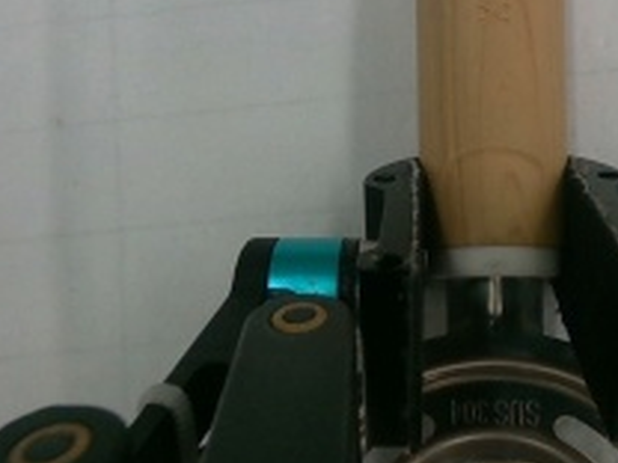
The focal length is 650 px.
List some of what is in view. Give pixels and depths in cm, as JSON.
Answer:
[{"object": "handle", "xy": [488, 25], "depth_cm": 7.9}]

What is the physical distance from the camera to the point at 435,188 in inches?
3.31

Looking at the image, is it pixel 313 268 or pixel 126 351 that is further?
pixel 126 351

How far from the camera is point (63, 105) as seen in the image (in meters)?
0.12

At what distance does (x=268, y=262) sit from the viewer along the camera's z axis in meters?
0.08

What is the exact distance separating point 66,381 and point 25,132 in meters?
0.04

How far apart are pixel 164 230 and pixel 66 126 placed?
26mm

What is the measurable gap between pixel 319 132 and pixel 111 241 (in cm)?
4.0

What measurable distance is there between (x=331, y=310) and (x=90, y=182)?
0.223 ft

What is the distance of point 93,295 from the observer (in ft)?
0.39

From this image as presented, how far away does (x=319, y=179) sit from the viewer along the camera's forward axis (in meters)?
0.11

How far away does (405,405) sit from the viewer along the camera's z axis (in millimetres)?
71

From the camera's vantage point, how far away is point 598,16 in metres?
0.10

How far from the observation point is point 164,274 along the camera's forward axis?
4.59 inches

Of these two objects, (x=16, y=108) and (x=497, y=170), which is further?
(x=16, y=108)

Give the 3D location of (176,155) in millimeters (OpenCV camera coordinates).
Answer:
(-22, -13, 118)

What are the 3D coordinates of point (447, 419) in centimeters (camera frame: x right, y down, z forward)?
(1.6, 2.2, 7.5)
